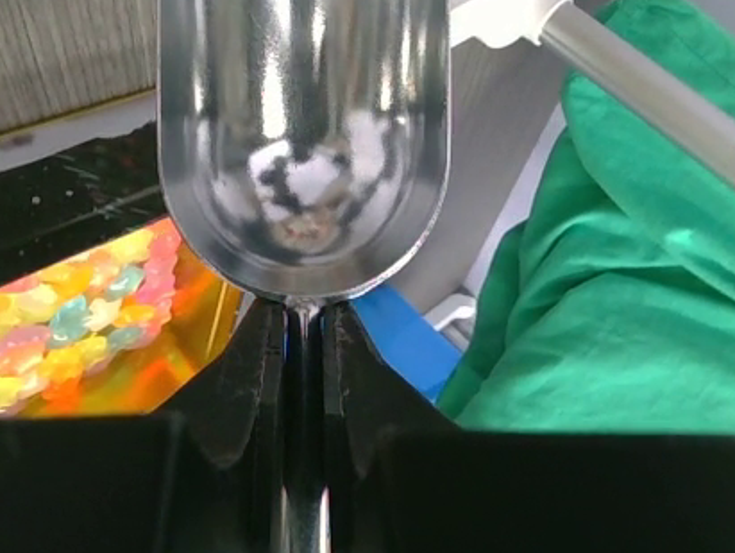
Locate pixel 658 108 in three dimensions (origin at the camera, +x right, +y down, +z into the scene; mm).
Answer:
(131, -76, 318)

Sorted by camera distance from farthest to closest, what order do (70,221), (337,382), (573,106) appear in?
(573,106), (70,221), (337,382)

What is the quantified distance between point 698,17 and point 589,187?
103 millimetres

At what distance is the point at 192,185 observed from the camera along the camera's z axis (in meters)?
0.129

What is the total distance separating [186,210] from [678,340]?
0.317 m

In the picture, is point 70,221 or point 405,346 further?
point 405,346

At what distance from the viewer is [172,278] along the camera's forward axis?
0.334 metres

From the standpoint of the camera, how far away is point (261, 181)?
130 mm

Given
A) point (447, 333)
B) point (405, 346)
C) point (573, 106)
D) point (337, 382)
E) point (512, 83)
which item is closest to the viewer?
point (337, 382)

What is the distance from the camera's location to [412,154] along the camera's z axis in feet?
0.440

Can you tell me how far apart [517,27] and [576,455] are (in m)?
0.345

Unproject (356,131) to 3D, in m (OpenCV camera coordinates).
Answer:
(-0.002, -0.027, 0.131)

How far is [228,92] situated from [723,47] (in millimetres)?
307

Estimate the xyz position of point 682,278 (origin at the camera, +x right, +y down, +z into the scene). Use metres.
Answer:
(0.169, 0.000, 0.388)

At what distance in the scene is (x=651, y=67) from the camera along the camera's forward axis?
1.048 feet

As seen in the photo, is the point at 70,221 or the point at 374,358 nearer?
the point at 374,358

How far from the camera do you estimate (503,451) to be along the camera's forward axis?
35 mm

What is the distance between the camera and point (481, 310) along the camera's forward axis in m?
0.437

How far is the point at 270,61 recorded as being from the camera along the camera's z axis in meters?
0.125

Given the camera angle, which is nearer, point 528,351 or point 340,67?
point 340,67

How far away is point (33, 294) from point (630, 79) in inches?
10.80

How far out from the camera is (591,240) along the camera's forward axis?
0.398 meters

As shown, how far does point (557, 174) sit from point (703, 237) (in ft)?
0.290
